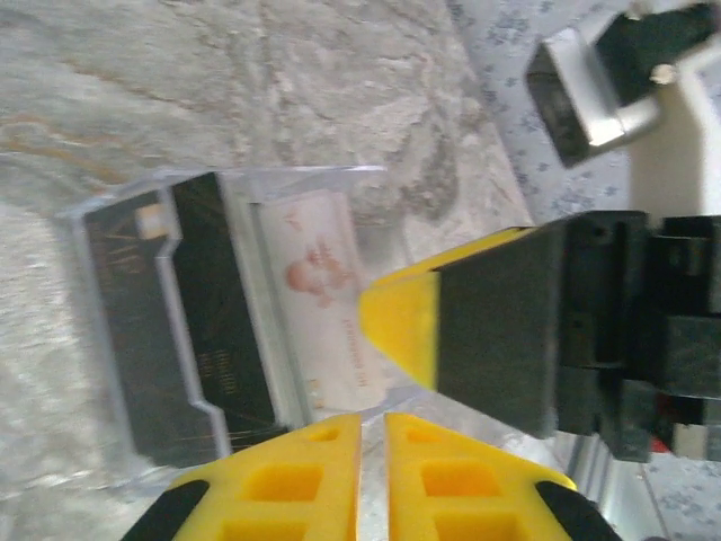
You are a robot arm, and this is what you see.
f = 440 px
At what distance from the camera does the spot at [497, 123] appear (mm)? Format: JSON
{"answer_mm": 575}
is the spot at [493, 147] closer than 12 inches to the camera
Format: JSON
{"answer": false}
